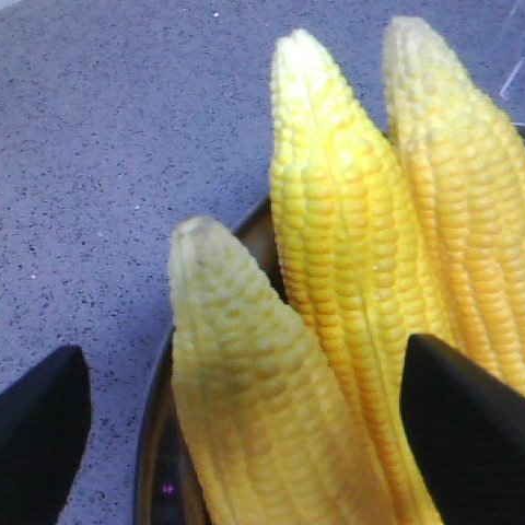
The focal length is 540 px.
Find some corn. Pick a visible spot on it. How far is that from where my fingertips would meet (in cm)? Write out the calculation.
Where the fingertips would meet: at (245, 376), depth ≈ 12.0 cm
Corn: at (275, 438), depth ≈ 12.7 cm
Ahead = object depth - fingertip depth = 12.7 - 12.0 = 0.7 cm
Right of the fingertips ≈ 0.7 cm
Down from the fingertips ≈ 1.6 cm
Straight-line distance = sqrt(ahead^2 + right^2 + down^2) = sqrt(0.7^2 + 0.7^2 + 1.6^2) = 1.9 cm
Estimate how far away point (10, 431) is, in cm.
8.3
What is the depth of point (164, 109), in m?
0.373
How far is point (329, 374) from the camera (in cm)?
14.3
